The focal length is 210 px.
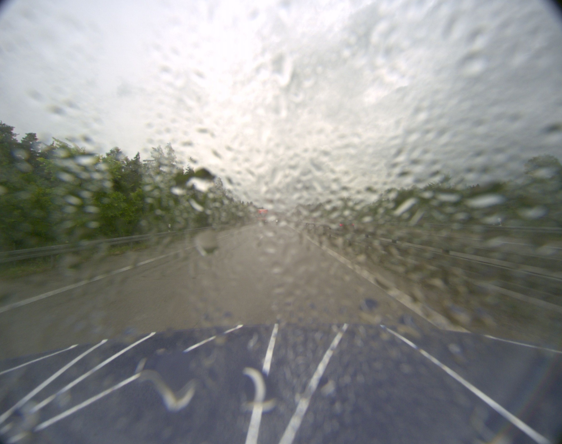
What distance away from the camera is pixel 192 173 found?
71.2 m

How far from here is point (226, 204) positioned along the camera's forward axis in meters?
42.0

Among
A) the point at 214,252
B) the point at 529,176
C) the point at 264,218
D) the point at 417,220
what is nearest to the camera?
the point at 214,252

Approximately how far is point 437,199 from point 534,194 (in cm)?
977

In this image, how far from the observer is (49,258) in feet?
23.4

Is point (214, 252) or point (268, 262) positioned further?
point (214, 252)

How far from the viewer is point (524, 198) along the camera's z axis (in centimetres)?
1527

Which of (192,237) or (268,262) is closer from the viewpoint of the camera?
(268,262)

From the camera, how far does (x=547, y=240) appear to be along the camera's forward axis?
1269cm

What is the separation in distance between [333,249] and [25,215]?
1373 cm

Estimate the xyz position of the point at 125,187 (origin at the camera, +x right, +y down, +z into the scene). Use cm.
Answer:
(-1155, -258, 1498)

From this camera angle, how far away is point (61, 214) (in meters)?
10.7

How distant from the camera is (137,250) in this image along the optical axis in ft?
40.0

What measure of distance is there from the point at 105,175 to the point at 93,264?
279 inches

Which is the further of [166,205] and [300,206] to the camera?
[166,205]

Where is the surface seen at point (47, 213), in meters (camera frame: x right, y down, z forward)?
(-11.41, -0.43, 9.79)

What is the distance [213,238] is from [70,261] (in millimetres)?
9775

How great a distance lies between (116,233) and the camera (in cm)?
1381

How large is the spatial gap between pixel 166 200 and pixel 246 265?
15781 mm

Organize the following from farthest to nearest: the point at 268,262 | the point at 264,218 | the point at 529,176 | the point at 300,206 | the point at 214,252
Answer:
the point at 264,218, the point at 529,176, the point at 214,252, the point at 268,262, the point at 300,206

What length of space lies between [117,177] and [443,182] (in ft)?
104

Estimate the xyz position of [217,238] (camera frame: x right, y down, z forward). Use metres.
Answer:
(-5.62, 1.45, 17.94)

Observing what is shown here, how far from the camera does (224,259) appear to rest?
844 cm
